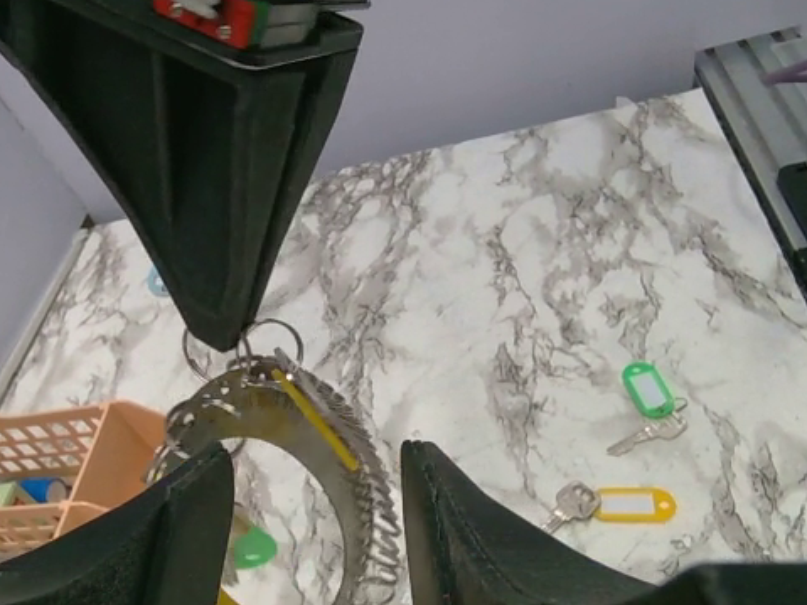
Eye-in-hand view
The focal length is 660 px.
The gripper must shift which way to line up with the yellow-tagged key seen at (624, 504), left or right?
right
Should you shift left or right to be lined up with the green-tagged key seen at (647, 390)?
right
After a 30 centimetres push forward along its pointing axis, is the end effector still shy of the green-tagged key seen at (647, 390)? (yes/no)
No
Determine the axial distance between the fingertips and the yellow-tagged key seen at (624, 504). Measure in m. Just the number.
0.113
